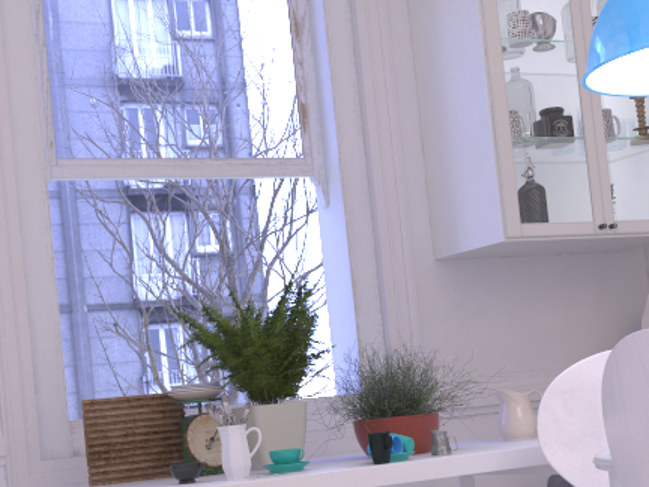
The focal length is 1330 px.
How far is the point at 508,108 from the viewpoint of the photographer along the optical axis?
171 inches

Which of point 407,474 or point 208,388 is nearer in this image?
point 407,474

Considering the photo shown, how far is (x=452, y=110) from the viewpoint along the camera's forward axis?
4475mm

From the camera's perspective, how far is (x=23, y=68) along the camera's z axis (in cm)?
401

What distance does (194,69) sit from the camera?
14.5ft

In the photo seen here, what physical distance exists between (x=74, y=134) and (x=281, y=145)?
73cm

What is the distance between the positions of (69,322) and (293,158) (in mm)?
3215

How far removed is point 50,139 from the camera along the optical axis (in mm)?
4124

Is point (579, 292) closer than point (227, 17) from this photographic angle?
No

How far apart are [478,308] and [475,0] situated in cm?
104

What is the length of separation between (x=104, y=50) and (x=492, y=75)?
1233 millimetres

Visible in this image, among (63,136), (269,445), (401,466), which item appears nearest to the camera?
(401,466)

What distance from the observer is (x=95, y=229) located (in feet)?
24.8

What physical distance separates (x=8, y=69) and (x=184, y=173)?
2.17 feet

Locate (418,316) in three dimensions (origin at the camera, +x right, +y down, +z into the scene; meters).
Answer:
(0.31, 0.25, 4.49)

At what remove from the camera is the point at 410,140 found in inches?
182

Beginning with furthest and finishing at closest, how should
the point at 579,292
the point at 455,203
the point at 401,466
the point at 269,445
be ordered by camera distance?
the point at 579,292 → the point at 455,203 → the point at 269,445 → the point at 401,466

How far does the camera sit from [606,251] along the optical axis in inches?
195

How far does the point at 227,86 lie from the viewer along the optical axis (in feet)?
14.7

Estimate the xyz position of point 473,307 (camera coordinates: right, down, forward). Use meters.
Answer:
(0.52, 0.22, 4.63)

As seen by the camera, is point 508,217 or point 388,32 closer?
point 508,217

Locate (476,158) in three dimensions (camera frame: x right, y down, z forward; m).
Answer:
(0.49, -0.27, 4.36)

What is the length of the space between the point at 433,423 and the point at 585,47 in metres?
1.56
